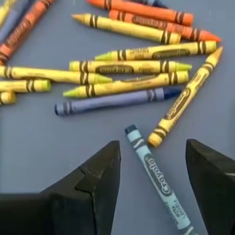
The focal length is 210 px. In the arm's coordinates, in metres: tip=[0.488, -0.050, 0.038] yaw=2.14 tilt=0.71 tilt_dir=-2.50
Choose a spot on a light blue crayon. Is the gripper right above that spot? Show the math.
Light blue crayon: at (153, 171)
Spot straight below the gripper: (150, 162)
Gap right in the picture: about 0.002 m
Gap up in the picture: about -0.006 m
Picture right, in the arm's axes = (cos(yaw), sin(yaw)) = (cos(2.14), sin(2.14)) = (-0.539, 0.842)
Picture up, in the arm's axes = (-sin(yaw), cos(yaw)) = (-0.842, -0.539)
Move = gap right * picture right + gap up * picture up = 0.002 * (-0.539, 0.842) + (-0.006) * (-0.842, -0.539) = (0.004, 0.005) m
Target = tip + move = (0.488, -0.050) + (0.004, 0.005) = (0.492, -0.045) m
Length of the move = sqrt(0.004^2 + 0.005^2) = 0.006 m
Lined up (within 0.02 m)? 0.006 < 0.02, so yes
